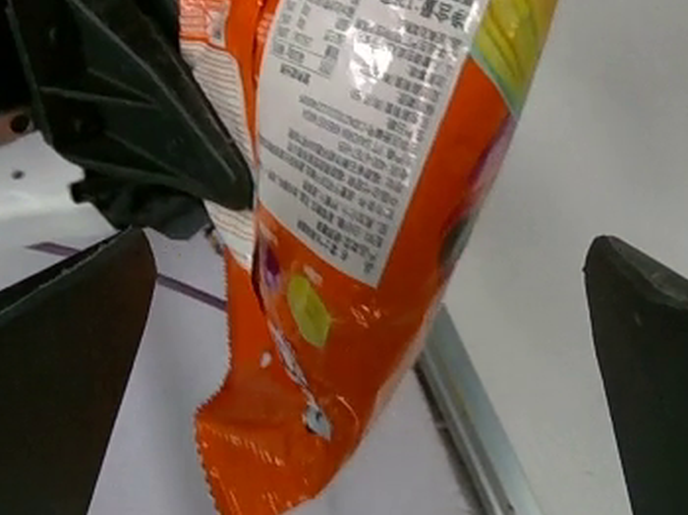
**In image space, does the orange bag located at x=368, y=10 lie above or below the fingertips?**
Above

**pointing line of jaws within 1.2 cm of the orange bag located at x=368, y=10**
Nope

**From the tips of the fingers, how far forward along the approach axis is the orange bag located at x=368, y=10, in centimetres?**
3.7 cm

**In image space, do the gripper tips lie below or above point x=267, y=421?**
Above

